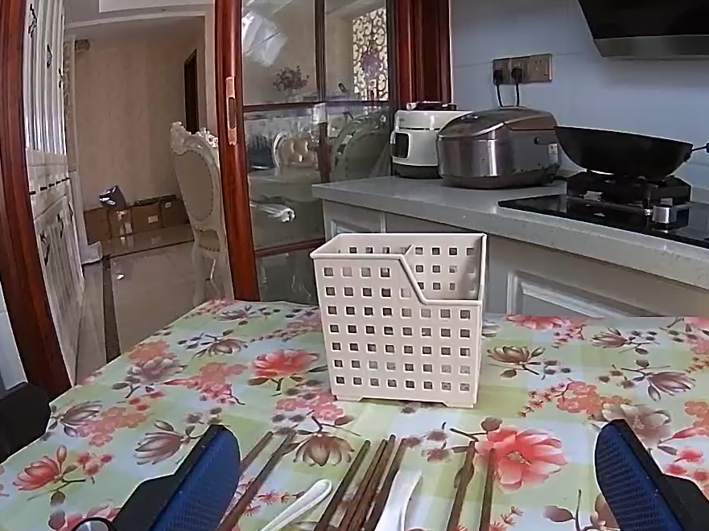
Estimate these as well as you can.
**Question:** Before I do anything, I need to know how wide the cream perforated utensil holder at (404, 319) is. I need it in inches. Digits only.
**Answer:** 5.8

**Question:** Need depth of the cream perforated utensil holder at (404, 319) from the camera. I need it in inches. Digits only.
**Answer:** 17.2

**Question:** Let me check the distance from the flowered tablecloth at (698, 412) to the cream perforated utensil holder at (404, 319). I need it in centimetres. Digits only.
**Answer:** 30.0

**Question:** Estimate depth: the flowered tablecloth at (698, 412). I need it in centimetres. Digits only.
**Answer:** 42.2

